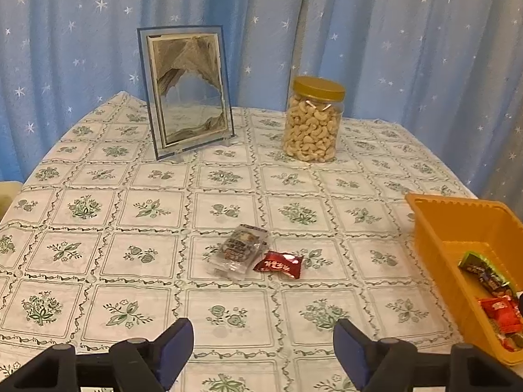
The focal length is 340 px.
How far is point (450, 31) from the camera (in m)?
0.76
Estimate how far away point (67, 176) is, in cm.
48.5
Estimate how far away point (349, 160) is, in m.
0.63
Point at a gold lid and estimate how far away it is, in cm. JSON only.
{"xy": [320, 88], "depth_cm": 53.4}
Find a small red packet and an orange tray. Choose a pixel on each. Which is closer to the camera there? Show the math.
Small red packet: at (274, 260), depth ≈ 38.5 cm
Orange tray: at (451, 227), depth ≈ 46.1 cm
Comparison: 38.5 < 46.1
Closer: small red packet
